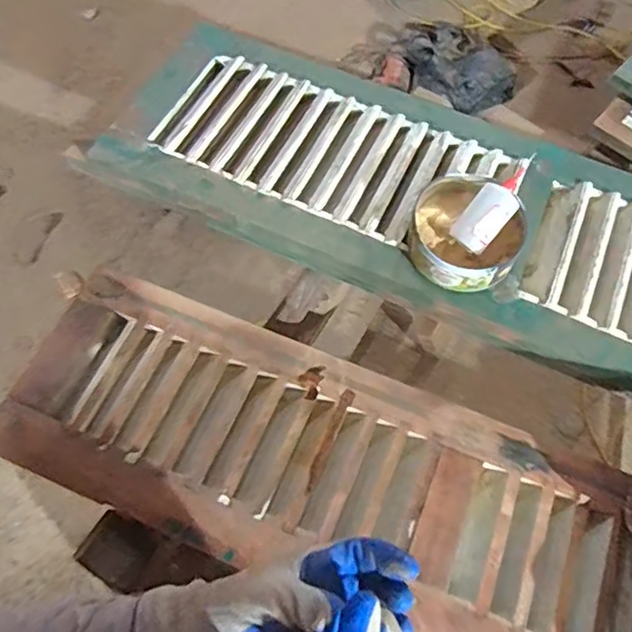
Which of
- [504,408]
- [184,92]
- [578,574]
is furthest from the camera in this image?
[504,408]

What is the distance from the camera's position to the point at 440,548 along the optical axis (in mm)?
683

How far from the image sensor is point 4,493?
4.802ft

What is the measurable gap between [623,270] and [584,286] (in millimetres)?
67

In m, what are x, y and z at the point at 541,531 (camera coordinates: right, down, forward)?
(0.268, 0.256, 0.691)

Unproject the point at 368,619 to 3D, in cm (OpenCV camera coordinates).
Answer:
(3.0, 17.0, 33.4)

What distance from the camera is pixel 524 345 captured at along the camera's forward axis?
774 millimetres

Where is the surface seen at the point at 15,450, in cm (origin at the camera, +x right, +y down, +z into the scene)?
(-36.8, 16.5, 74.6)

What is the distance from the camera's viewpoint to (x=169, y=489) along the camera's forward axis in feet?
2.362

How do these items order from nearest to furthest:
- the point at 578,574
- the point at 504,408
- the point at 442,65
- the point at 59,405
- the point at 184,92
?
1. the point at 578,574
2. the point at 59,405
3. the point at 184,92
4. the point at 504,408
5. the point at 442,65

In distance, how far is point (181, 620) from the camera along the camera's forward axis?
1.291 ft

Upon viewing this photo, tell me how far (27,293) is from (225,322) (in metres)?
1.127

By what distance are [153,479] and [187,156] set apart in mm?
462

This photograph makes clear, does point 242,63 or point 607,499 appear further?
point 242,63

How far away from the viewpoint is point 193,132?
0.902 metres

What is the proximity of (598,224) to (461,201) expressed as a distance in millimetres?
205

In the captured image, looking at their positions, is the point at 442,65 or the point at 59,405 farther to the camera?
the point at 442,65

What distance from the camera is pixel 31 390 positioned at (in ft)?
2.538

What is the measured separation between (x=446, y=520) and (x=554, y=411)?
3.030 feet

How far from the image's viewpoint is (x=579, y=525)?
0.699 meters

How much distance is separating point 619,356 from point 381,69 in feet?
5.120

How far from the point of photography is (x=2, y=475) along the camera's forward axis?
1.474m

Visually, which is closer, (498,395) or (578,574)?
(578,574)
